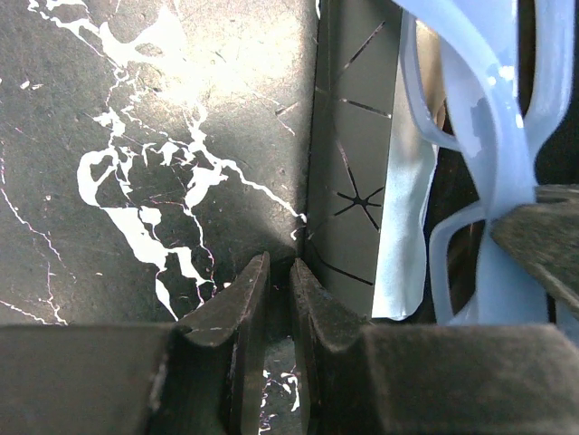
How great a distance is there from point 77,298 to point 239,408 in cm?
10.5

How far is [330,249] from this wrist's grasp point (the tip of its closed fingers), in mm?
29

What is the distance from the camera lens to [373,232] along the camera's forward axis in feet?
0.39

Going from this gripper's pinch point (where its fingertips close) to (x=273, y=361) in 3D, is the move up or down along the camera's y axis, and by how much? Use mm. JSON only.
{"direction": "down", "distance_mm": 46}

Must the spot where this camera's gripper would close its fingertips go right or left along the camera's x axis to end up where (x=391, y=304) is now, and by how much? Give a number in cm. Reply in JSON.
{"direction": "right", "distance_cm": 4.1}

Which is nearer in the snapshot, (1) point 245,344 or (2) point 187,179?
(1) point 245,344

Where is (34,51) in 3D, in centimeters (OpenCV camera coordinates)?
(-8.3, -5.6, 11.7)

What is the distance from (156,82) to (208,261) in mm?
70

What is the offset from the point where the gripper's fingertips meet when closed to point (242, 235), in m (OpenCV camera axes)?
(-0.015, -0.013, -0.003)

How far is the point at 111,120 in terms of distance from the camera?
12.6 centimetres

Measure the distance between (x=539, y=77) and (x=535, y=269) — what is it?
5.3 cm

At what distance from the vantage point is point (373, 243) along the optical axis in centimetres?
12.0

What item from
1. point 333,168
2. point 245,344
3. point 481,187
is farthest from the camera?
point 333,168

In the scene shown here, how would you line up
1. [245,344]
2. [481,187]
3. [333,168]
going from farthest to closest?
[333,168]
[481,187]
[245,344]

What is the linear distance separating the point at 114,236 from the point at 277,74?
8.8 cm

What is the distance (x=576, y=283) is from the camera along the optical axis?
0.262ft

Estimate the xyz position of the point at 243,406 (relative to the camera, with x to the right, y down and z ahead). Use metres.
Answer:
(-0.008, 0.037, 0.070)

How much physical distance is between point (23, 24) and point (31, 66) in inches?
0.49

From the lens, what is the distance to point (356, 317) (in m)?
0.09

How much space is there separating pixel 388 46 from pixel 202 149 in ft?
0.24

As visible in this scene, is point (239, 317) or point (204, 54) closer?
point (239, 317)

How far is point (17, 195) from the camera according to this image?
0.413 ft

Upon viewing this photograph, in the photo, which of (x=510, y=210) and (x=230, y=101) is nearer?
(x=510, y=210)

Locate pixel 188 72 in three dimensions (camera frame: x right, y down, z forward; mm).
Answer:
(-34, -53, 128)

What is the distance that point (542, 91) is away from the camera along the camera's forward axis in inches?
3.83

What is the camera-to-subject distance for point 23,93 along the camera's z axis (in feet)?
0.39

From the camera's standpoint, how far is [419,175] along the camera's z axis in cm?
11.4
